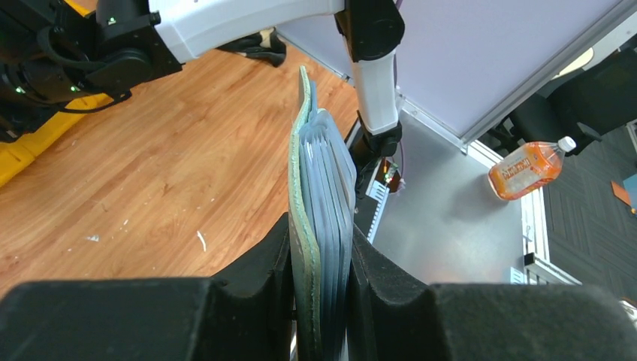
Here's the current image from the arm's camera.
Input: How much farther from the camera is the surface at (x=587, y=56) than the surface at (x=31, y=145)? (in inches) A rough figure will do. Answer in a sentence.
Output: Depth difference is 73 inches.
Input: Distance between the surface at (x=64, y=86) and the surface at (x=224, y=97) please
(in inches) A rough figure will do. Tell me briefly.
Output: About 14 inches apart.
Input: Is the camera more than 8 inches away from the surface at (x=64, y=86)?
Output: yes
